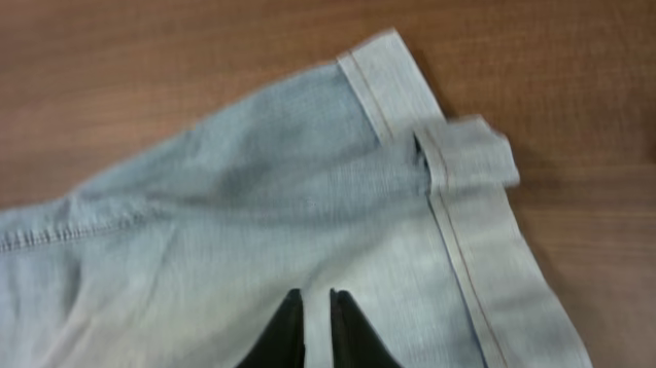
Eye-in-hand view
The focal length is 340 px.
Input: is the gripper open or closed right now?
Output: it's slightly open, with a small gap between the two tips.
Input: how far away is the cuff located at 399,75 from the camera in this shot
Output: 18.8 centimeters.
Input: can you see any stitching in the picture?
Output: yes, there are visible lines of stitching.
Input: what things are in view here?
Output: a pale blue-grey garment with stitched hems, a brown wooden surface, and two black gripper tips.
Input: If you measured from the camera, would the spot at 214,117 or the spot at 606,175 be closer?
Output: The spot at 606,175.
